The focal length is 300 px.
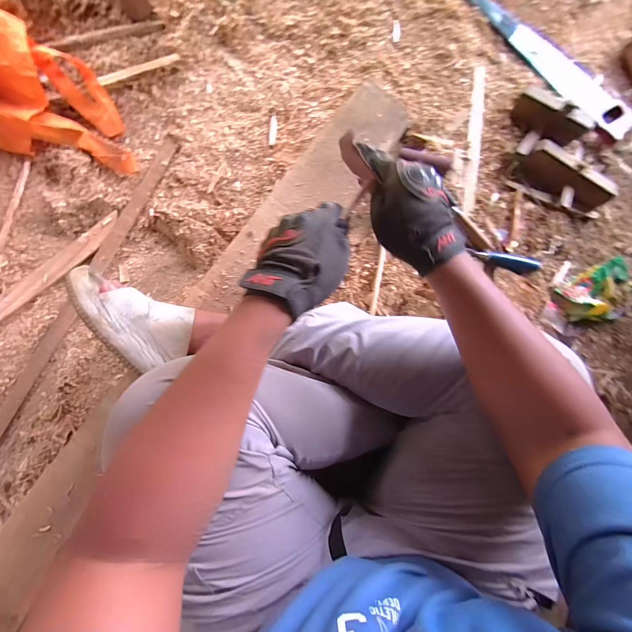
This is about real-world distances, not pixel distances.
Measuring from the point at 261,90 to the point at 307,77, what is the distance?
0.103 m

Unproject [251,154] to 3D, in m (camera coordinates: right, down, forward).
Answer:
(-0.133, -0.331, 0.618)

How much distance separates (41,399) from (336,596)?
572 mm

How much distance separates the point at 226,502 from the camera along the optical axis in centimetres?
30.8

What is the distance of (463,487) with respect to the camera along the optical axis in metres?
0.384

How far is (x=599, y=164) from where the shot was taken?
0.672m

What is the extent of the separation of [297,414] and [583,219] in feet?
2.443

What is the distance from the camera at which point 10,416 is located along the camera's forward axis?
52.0 centimetres

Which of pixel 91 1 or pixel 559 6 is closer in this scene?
pixel 91 1

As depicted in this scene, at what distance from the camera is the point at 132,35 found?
60.4 centimetres

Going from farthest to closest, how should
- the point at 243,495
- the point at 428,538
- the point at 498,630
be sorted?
1. the point at 428,538
2. the point at 243,495
3. the point at 498,630

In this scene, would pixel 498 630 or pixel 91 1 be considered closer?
pixel 498 630

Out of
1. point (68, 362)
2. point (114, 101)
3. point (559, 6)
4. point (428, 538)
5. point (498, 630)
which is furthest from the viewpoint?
point (559, 6)

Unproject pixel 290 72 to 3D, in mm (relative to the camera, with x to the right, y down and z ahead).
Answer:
(-56, -521, 646)

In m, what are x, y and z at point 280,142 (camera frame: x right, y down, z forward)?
(-0.073, -0.355, 0.619)

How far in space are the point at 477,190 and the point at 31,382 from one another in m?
0.914

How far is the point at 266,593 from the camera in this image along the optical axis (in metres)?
0.336

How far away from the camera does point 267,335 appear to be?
26.9cm

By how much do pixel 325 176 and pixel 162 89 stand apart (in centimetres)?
39.2

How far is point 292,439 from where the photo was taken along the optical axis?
379 mm

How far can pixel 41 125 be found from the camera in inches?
21.81

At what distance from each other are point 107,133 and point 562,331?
3.227 feet

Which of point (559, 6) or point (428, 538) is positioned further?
point (559, 6)
